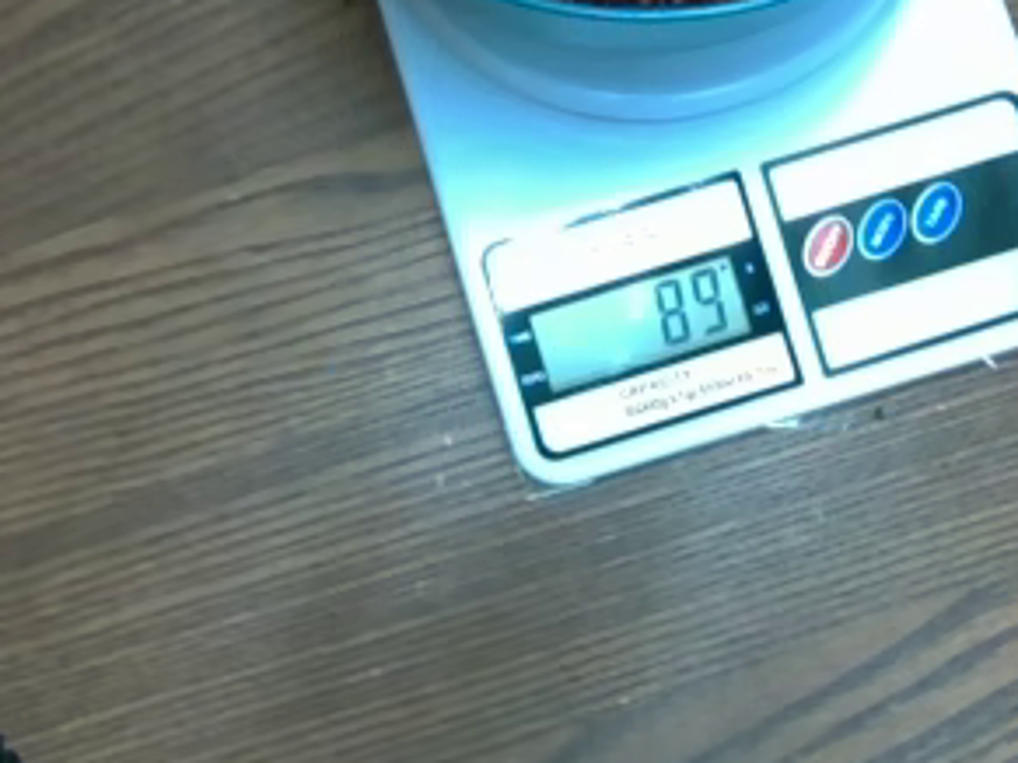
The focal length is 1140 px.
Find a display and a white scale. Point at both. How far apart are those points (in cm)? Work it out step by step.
Display: at (655, 316), depth ≈ 28.3 cm
White scale: at (750, 260), depth ≈ 28.3 cm
Difference across the image ≈ 2.7 cm
Depth difference = 28.3 − 28.3 = 0.0 cm
Distance = √(difference across the image² + depth difference²) = √(2.7² + 0.0²) = 2.7 cm
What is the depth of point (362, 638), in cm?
29.0
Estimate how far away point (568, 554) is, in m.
0.293
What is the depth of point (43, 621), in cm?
29.2
